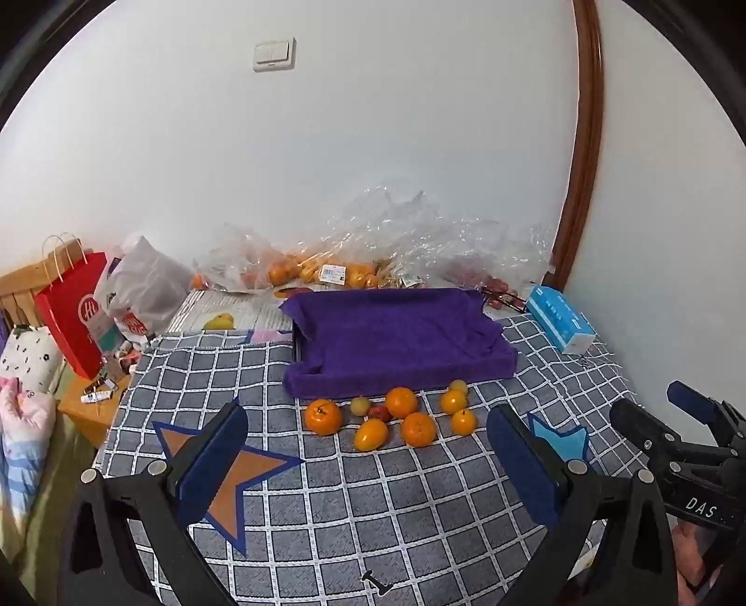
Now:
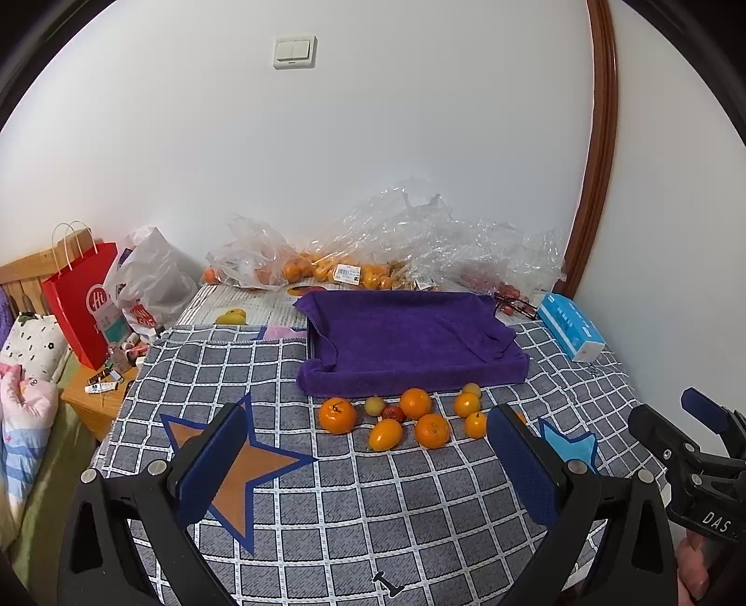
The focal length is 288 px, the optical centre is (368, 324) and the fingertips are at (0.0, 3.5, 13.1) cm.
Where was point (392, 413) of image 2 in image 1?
[378, 412]
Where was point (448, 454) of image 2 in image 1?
[435, 452]
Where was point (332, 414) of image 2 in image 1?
[318, 416]
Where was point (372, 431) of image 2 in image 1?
[357, 431]
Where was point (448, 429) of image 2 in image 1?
[434, 427]
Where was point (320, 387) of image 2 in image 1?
[306, 388]
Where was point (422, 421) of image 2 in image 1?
[408, 420]
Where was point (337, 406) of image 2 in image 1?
[322, 408]
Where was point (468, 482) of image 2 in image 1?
[455, 479]
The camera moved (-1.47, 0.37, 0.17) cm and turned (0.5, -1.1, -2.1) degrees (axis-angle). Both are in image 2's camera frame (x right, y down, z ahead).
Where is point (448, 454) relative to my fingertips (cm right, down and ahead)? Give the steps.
Same point in image 1: (435, 452)
Lens distortion: too large to triangulate
Estimated depth ≈ 30.4 cm
Right of the camera ≈ 9.4 cm
Down from the camera ≈ 15.2 cm
From the fingertips = (right, down, depth) - fingertips = (9.4, 15.2, 30.4) - (0.0, 3.5, 13.1) = (9.4, 11.7, 17.3) cm
Is that point where the fingertips would close? no
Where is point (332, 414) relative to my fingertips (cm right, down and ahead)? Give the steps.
Same point in image 1: (318, 416)
Lens distortion: too large to triangulate
Estimated depth ≈ 30.4 cm
Right of the camera ≈ -3.9 cm
Down from the camera ≈ 9.9 cm
From the fingertips = (right, down, depth) - fingertips = (-3.9, 9.9, 30.4) - (0.0, 3.5, 13.1) = (-3.9, 6.4, 17.3) cm
Is that point where the fingertips would close? no
